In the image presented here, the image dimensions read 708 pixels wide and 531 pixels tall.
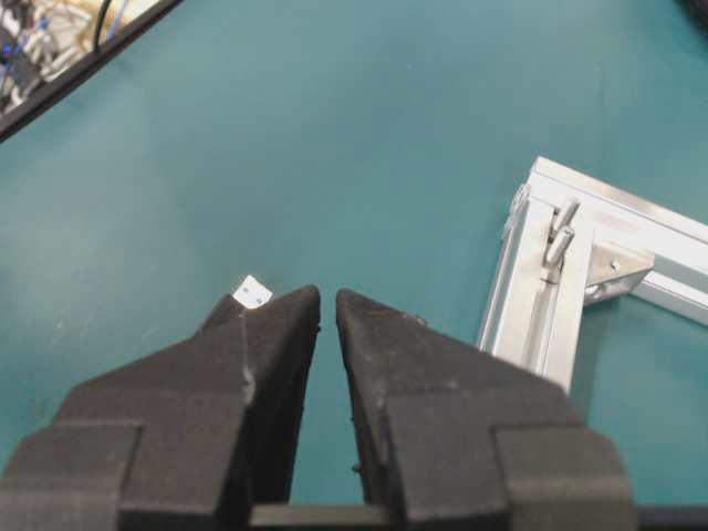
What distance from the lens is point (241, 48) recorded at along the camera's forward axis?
35.4cm

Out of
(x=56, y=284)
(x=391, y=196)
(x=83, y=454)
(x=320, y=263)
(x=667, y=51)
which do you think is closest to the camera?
(x=83, y=454)

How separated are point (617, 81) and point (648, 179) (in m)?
0.08

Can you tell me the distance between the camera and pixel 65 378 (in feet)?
0.75

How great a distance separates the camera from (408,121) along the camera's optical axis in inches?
13.63

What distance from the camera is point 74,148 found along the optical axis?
0.29 m

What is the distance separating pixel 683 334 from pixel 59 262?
0.808 feet

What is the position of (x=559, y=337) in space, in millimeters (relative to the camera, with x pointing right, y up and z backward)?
(74, -22, -252)

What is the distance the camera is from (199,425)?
0.07m

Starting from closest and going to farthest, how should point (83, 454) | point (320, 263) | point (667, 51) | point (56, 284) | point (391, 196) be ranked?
point (83, 454) → point (56, 284) → point (320, 263) → point (391, 196) → point (667, 51)

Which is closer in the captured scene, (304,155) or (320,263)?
(320,263)

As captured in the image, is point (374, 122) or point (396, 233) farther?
point (374, 122)

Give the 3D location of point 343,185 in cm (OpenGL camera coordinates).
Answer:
(-0.3, 3.9, -31.0)

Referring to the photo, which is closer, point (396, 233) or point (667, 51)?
point (396, 233)

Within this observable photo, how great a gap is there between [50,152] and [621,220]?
0.23 metres

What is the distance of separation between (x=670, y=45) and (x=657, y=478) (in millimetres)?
302

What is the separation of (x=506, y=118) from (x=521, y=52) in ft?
0.21

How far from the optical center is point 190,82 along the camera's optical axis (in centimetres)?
33.0

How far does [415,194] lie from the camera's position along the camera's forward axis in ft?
1.03

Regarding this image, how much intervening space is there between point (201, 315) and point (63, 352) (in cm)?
4.7

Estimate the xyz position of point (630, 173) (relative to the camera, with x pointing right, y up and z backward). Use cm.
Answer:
(14.0, 5.1, -35.8)

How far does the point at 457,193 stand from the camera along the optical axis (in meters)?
0.32

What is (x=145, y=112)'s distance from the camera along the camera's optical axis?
12.26 inches
